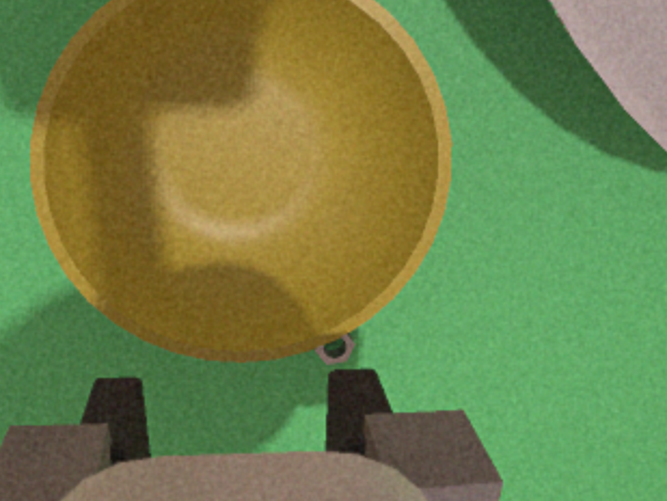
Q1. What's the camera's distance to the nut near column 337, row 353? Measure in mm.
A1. About 192 mm

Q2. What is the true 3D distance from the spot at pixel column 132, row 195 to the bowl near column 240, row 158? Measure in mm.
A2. About 27 mm

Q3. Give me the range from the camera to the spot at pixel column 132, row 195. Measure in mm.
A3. About 163 mm

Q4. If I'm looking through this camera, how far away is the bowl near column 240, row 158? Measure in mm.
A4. About 168 mm

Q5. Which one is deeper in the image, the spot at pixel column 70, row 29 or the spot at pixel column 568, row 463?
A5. The spot at pixel column 568, row 463

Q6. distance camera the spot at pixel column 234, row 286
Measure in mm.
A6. About 170 mm

